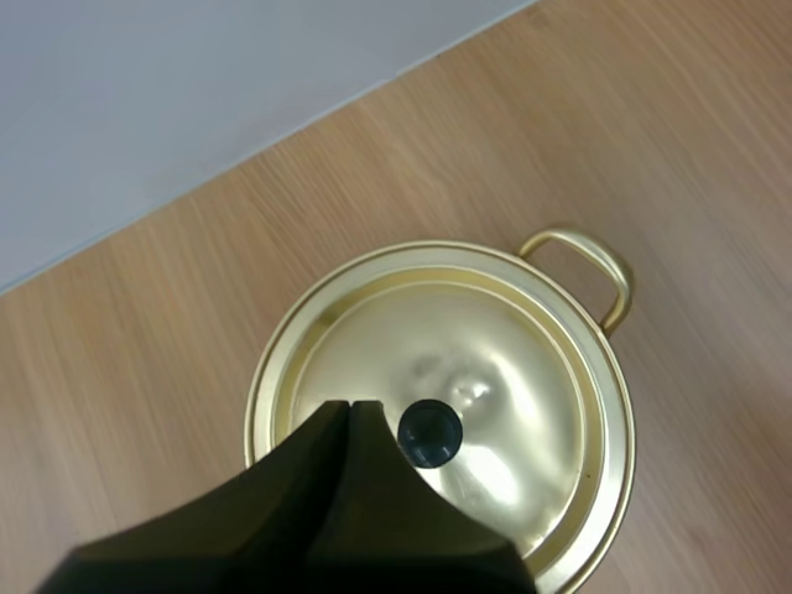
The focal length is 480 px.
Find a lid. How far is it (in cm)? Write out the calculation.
Position in the image: (493, 374)
Endpoints: (303, 299), (634, 443)
Apparent size = √((634 − 303)² + (443 − 299)²) = 361 px
True size ≈ 15.7 cm
Depth = focal length × true size ÷ apparent size = 480 × 15.7 ÷ 361 = 20.9 cm
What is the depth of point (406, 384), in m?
0.219
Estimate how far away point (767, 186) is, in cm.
27.9
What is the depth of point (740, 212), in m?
0.278
